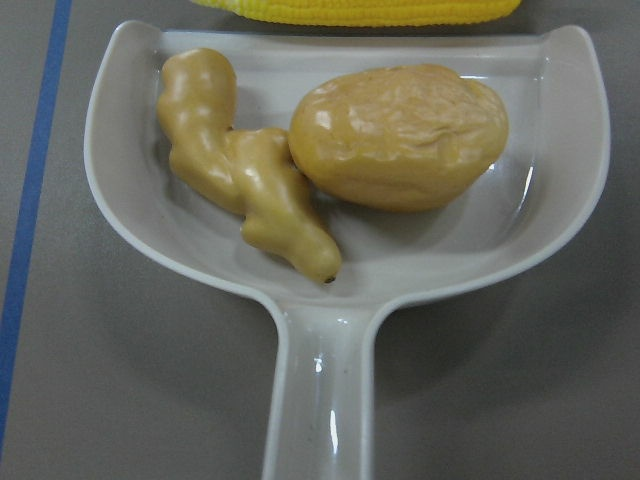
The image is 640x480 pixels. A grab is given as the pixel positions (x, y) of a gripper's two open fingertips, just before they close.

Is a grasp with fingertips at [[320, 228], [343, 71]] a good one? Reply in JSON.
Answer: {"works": true}

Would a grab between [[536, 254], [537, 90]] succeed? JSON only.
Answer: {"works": false, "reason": "misses"}

